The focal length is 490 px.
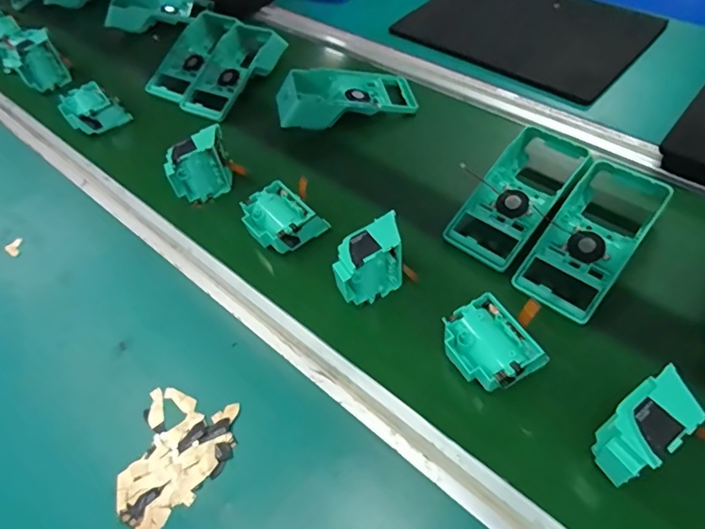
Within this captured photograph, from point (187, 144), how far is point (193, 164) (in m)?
0.025

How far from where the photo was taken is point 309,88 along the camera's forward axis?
684 millimetres

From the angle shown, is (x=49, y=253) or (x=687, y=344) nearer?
(x=687, y=344)

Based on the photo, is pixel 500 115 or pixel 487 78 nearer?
pixel 500 115

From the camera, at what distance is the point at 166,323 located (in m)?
0.525

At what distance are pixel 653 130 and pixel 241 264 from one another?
0.570 meters

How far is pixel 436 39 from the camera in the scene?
805 mm

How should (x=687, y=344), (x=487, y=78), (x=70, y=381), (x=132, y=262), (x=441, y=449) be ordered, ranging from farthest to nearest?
(x=487, y=78)
(x=132, y=262)
(x=70, y=381)
(x=687, y=344)
(x=441, y=449)

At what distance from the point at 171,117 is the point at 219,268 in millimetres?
342

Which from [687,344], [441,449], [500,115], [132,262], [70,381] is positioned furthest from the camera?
[500,115]

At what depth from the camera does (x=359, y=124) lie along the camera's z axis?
691 millimetres

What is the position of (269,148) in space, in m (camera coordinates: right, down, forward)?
(-0.112, -0.158, 0.670)

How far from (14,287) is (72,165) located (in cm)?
19.8

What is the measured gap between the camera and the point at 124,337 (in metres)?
0.520

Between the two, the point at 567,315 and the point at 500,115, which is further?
the point at 500,115

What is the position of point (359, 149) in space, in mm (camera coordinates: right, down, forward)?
(10, -157, 672)

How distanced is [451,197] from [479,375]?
269 mm

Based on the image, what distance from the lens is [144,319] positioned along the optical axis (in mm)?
528

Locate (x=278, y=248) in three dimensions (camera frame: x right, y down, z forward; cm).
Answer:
(-8.1, -1.8, 54.0)

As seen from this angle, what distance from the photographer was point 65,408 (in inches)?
19.54

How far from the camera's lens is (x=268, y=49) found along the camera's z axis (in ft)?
2.455

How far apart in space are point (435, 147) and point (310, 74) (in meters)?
0.206

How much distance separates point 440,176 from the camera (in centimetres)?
63.7
